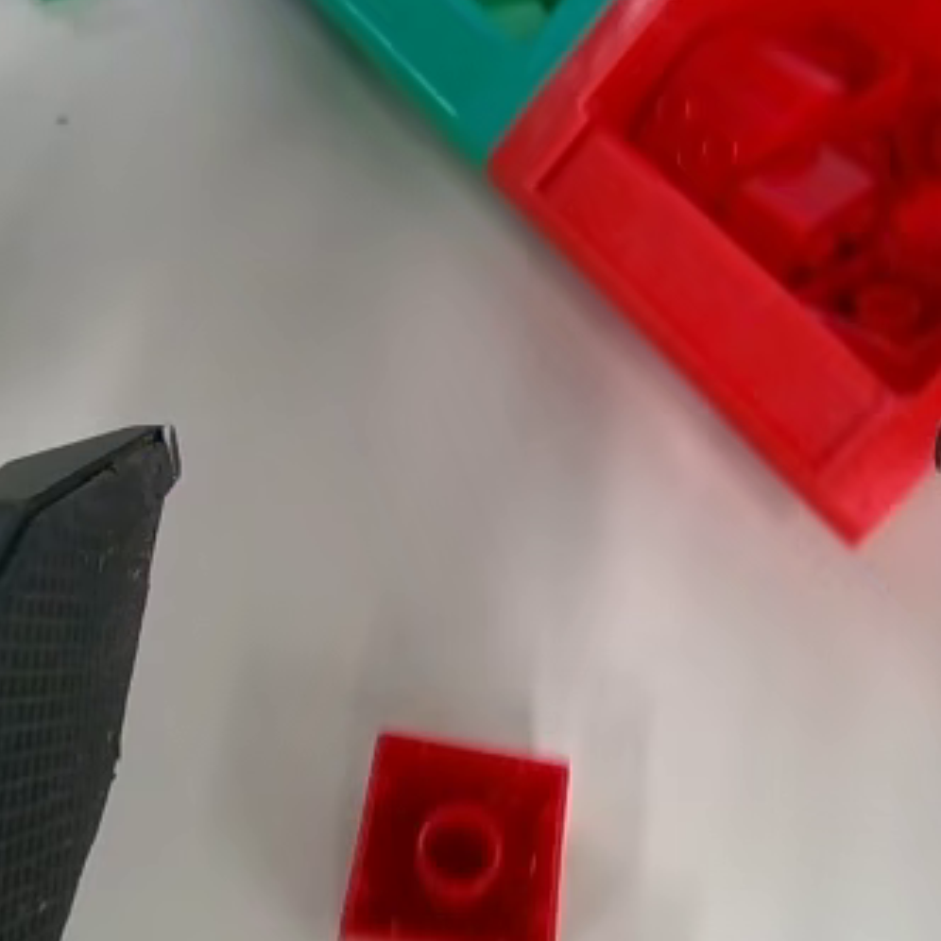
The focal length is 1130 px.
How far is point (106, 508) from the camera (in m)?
0.088
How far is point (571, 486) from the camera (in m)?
0.249
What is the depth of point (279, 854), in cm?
18.8
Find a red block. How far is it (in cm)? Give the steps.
Pixel: (460, 843)
Edge pixels: (359, 846), (560, 880)
Size in pixels = √((560 − 359)² + (880 − 846)²) = 204 px
Real size ≈ 3.2 cm
Depth = focal length × real size ÷ size in pixels = 1130 × 3.2 ÷ 204 = 17.7 cm
